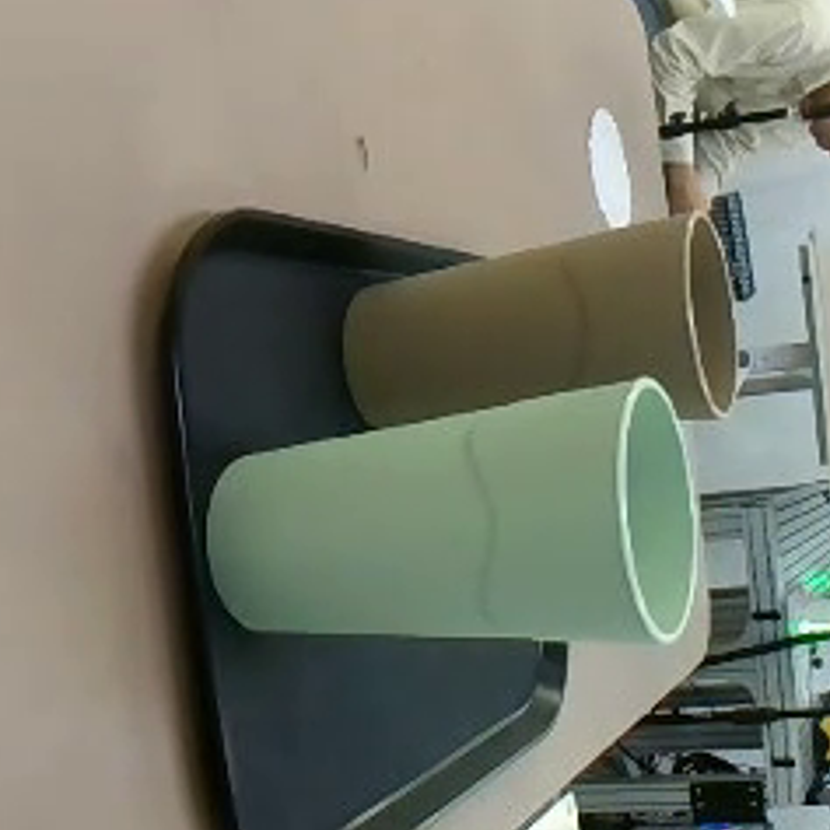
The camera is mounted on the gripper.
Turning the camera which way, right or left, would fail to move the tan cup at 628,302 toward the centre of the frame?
Left.
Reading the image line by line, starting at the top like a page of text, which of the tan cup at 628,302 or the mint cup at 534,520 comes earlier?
The tan cup.
